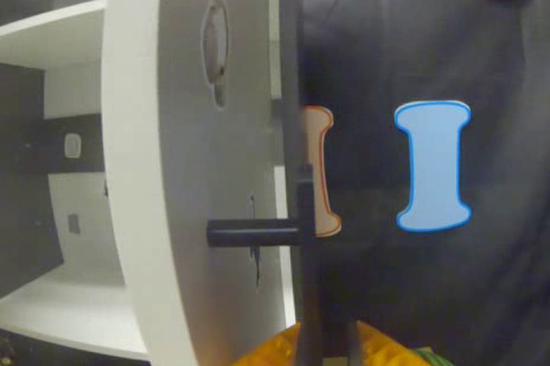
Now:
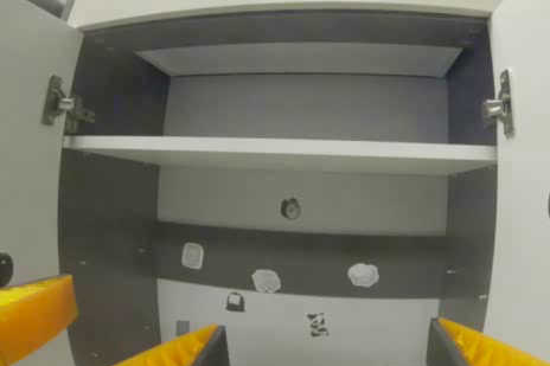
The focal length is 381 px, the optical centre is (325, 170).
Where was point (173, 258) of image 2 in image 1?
[57, 151]
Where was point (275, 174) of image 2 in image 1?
hidden
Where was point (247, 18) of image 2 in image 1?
out of view
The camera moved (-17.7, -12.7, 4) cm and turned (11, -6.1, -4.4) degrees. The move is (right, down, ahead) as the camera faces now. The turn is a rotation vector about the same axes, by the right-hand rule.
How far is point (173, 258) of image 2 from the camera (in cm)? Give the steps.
Match in image 1: (57, 151)
Lens distortion: too large to triangulate
Depth ≈ 59.9 cm
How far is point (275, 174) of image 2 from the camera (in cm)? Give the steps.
Match in image 1: hidden, so can't triangulate
Depth ≈ 60.1 cm
